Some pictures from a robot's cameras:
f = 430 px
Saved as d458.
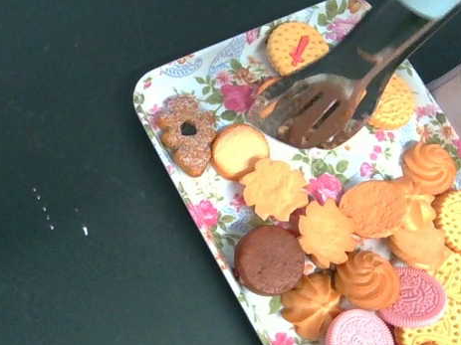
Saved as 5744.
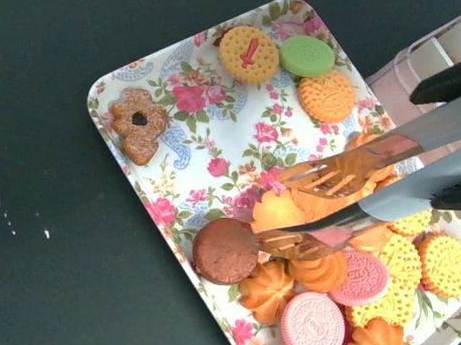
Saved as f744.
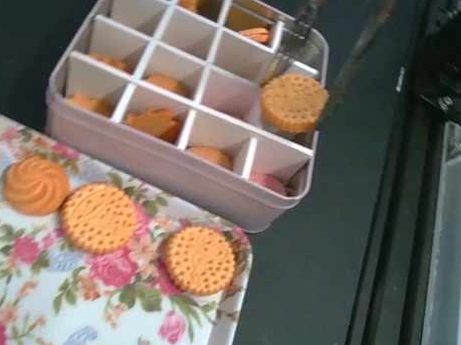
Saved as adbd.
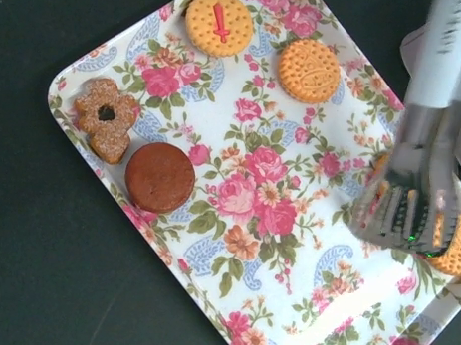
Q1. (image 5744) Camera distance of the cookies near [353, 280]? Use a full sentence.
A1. The depth of the cookies near [353, 280] is 304 millimeters.

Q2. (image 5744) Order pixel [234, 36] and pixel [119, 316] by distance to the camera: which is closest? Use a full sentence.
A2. Of pixel [234, 36] and pixel [119, 316], the shallower in depth is pixel [119, 316].

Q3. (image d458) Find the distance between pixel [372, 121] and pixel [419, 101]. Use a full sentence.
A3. The segment joining pixel [372, 121] and pixel [419, 101] has a length of 50 millimeters.

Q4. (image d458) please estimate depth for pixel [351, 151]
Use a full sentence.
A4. From the lens, pixel [351, 151] is about 331 millimeters away.

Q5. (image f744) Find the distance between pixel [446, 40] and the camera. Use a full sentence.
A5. The range from the camera to pixel [446, 40] is 523 millimeters.

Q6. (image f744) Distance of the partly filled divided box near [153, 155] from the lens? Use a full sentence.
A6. The camera is separated from the partly filled divided box near [153, 155] by 273 millimeters.

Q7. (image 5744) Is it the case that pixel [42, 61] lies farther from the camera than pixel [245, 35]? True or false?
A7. False.

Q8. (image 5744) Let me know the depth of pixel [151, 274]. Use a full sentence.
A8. The distance between the lens and pixel [151, 274] is 282 millimeters.

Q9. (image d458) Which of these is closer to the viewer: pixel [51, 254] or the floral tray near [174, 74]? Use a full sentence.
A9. Comparing pixel [51, 254] and the floral tray near [174, 74], the smaller distance from the camera belongs to pixel [51, 254].

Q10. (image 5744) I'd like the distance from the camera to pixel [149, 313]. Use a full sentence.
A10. The distance between the lens and pixel [149, 313] is 274 millimeters.

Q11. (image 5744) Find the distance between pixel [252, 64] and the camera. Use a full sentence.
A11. The picture puts pixel [252, 64] at a depth of 340 millimeters.

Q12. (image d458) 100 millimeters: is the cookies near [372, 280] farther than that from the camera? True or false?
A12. True.

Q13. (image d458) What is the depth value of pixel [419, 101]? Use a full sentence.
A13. From the lens, pixel [419, 101] is about 357 millimeters away.

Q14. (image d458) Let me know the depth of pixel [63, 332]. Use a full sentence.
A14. Pixel [63, 332] sits 241 millimeters from the camera.

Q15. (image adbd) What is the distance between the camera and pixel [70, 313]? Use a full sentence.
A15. In camera coordinates, pixel [70, 313] has a depth of 253 millimeters.

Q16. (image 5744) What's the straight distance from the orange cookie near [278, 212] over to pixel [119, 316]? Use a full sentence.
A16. A string stretched from the orange cookie near [278, 212] to pixel [119, 316] would measure 129 millimeters.

